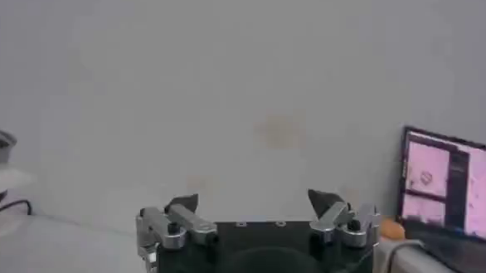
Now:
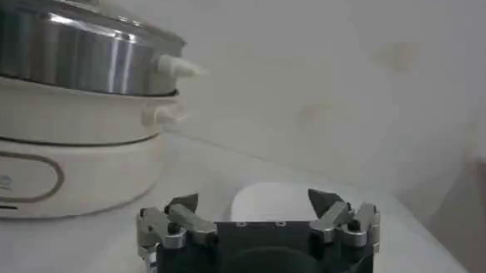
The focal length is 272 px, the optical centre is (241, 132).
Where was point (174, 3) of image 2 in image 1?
[48, 78]
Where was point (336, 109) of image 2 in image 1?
[222, 183]
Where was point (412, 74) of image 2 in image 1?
[289, 147]
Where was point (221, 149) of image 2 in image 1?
[101, 233]
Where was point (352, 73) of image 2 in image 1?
[235, 147]
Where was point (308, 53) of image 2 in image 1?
[191, 129]
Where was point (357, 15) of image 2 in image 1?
[235, 93]
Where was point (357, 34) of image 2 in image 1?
[235, 111]
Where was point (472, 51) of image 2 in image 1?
[336, 126]
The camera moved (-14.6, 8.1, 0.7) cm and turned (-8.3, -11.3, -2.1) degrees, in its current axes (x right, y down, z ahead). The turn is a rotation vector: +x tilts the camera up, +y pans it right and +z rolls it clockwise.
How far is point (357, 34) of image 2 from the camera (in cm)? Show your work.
Same point in image 1: (235, 111)
Lens distortion: small
Without the rotation = (235, 111) rotated by (8.3, 11.3, 2.1) degrees = (291, 71)
Parallax in x = 291 - 357 = -66 px
Pixels from centre = 291 - 241 = 50 px
Depth = (focal length · move right - pixels from centre · move ahead) / parallax = (272 · (-14.6) - 50 · 0.7) / (-66) = (-3971.2 - 35) / (-66) = -4006.2 / (-66) = 60.7 cm
